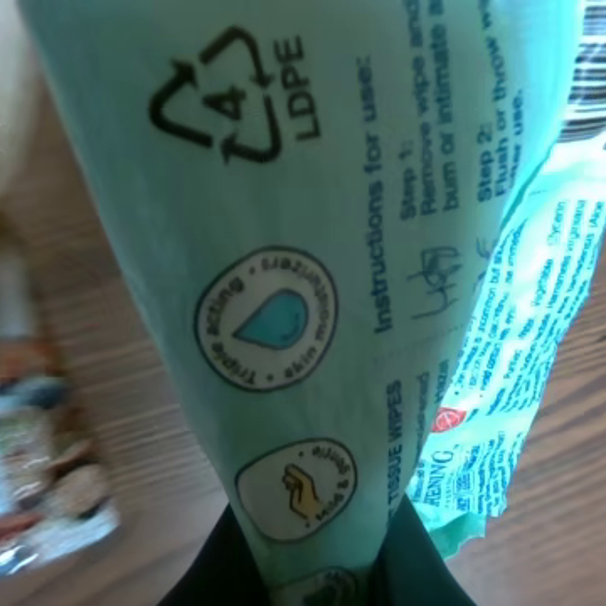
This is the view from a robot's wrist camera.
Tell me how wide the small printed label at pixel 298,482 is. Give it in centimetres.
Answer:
1.4 cm
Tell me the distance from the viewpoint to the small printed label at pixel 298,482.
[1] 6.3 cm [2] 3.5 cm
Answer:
1
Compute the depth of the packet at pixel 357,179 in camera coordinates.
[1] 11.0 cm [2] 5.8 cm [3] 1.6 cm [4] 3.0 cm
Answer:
2
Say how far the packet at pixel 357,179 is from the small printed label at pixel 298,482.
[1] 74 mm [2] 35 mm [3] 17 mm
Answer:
2
